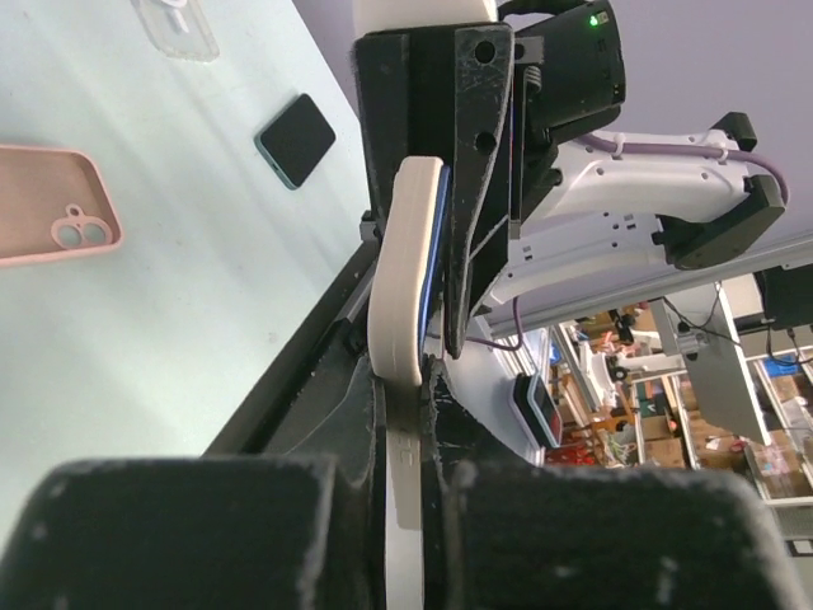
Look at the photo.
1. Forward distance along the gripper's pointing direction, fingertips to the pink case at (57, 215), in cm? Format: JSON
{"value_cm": 17.9}
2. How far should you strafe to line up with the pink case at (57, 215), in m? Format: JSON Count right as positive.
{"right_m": -0.236}
